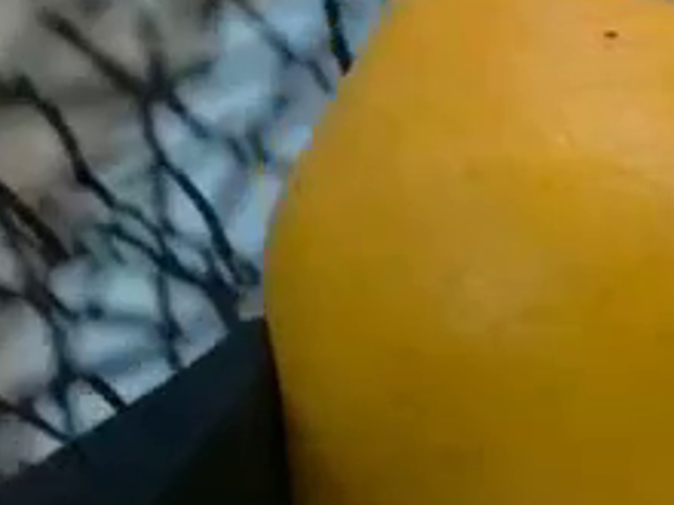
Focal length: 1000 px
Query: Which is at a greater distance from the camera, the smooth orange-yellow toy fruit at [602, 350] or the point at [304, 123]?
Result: The point at [304, 123].
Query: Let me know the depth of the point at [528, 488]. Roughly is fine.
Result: 8 cm.
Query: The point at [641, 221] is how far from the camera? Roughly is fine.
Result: 8 cm.
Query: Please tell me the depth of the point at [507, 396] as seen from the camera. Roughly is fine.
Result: 8 cm.
